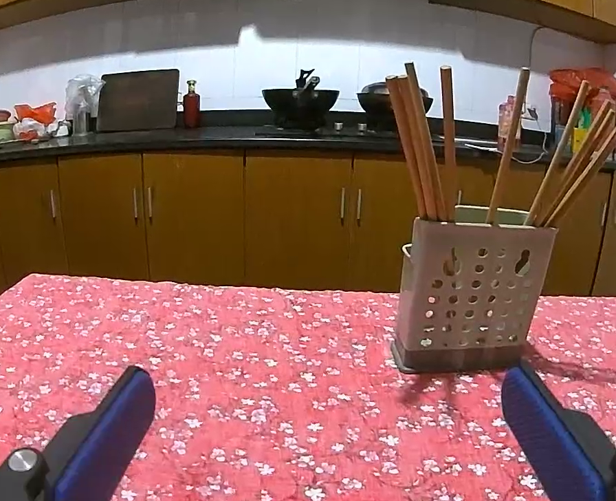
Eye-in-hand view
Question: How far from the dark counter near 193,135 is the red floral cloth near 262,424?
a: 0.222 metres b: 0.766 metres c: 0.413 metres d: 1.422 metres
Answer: d: 1.422 metres

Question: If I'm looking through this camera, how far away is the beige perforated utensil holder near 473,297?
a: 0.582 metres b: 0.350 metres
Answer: b: 0.350 metres

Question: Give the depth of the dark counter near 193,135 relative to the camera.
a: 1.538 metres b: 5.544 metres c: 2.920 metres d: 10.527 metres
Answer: a: 1.538 metres

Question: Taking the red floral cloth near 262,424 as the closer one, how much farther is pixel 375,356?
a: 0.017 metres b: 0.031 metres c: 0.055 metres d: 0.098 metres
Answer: d: 0.098 metres

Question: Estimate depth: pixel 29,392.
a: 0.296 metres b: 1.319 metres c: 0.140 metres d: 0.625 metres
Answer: a: 0.296 metres

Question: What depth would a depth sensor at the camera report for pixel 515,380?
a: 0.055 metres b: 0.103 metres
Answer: b: 0.103 metres

